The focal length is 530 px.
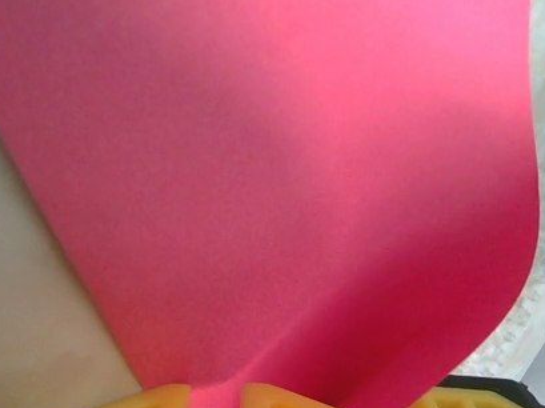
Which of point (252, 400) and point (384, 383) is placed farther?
point (384, 383)

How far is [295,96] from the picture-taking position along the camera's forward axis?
72mm

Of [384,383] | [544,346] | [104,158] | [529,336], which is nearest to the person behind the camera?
[104,158]

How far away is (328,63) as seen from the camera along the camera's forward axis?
7.4 centimetres

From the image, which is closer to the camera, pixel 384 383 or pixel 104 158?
pixel 104 158

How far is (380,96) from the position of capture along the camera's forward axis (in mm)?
86

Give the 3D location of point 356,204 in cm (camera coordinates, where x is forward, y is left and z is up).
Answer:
(9.5, -1.5, 0.0)

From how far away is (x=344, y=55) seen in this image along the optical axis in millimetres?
76

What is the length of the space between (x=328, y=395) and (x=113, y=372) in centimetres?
5.4

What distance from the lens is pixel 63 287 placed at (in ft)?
0.195

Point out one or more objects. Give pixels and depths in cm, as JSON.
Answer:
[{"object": "sheet", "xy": [259, 131], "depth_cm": 7.0}]

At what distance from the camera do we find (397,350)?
116 mm

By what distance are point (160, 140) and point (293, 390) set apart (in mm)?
64

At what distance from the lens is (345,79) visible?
0.258 ft

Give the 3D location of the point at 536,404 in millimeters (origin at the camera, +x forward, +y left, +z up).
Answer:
(129, -61, -47)

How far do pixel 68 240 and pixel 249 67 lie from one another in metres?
0.030

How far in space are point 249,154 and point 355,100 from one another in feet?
0.069

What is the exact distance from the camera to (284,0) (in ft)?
0.209
